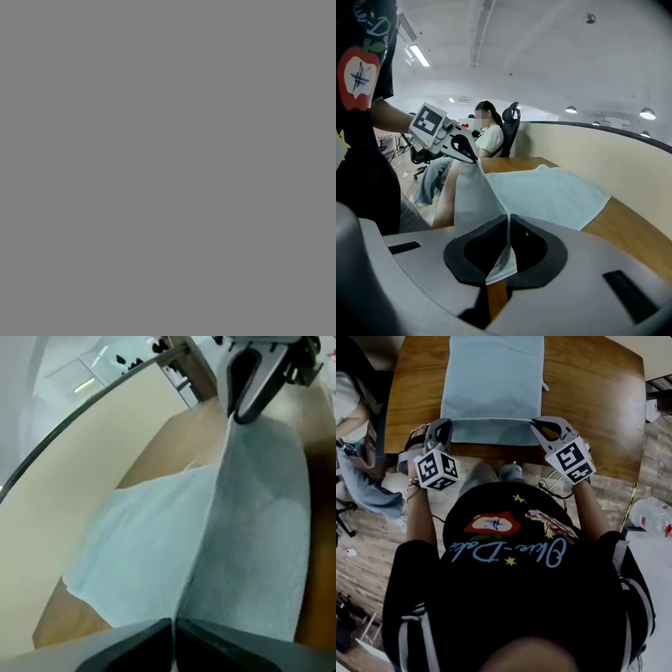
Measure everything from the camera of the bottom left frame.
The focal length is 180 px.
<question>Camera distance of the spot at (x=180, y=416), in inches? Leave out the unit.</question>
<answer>27.2</answer>
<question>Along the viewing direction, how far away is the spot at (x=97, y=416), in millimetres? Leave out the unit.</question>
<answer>567</answer>
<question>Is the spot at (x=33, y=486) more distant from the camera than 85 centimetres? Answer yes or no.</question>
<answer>no</answer>
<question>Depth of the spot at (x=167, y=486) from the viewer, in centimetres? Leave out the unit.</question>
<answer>36.7</answer>
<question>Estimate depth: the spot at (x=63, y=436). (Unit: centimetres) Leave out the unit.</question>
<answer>49.0</answer>
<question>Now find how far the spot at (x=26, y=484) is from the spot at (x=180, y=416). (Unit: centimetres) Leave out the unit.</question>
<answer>59.0</answer>
